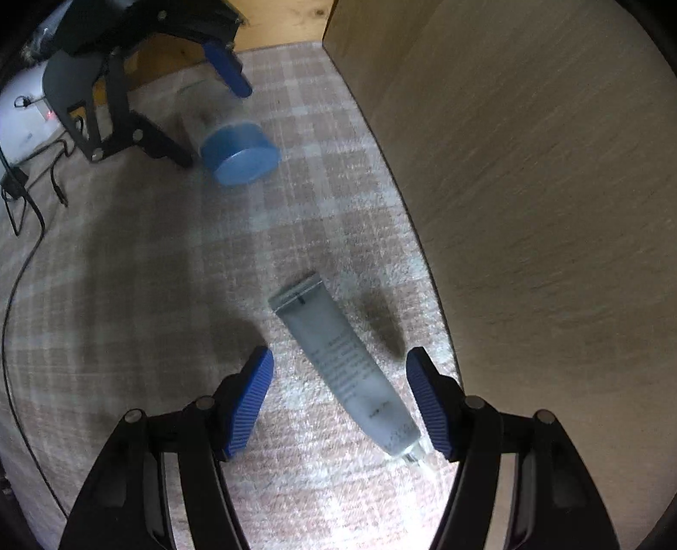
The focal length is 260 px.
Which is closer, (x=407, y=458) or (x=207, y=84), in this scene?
(x=407, y=458)

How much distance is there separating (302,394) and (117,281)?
0.460 ft

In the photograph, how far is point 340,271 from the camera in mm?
146

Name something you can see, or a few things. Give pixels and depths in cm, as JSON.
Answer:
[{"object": "checked rug", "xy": [167, 296], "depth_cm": 13.1}, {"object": "tan box wall", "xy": [531, 211], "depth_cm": 7.3}, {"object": "grey tube", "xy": [343, 365], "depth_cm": 12.4}]

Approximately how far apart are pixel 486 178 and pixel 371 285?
0.08m

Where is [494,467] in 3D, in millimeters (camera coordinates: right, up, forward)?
(39, -48, 43)

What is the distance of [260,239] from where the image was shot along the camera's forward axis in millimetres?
147

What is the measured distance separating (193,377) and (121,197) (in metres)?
0.15

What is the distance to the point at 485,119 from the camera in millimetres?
81

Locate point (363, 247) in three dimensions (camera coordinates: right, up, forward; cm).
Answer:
(1.5, 1.6, 15.2)

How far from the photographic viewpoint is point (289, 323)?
131 mm

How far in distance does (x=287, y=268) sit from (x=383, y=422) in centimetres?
9.6

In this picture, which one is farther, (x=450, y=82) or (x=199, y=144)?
(x=199, y=144)

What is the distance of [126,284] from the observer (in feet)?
0.42

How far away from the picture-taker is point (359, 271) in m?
0.15

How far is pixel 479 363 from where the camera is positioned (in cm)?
10.5

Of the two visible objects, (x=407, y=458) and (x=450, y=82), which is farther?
(x=407, y=458)

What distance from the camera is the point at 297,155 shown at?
0.553 feet
